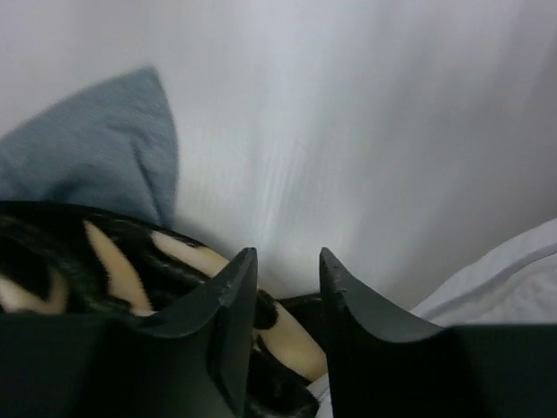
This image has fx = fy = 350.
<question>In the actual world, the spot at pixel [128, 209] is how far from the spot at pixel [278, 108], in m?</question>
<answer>0.123 m</answer>
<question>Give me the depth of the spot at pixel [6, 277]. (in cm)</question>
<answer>17.9 cm</answer>
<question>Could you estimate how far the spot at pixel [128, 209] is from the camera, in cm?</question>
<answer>24.3 cm</answer>
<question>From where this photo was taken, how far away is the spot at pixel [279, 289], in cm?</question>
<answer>26.0 cm</answer>
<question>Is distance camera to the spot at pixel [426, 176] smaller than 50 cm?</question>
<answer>yes</answer>
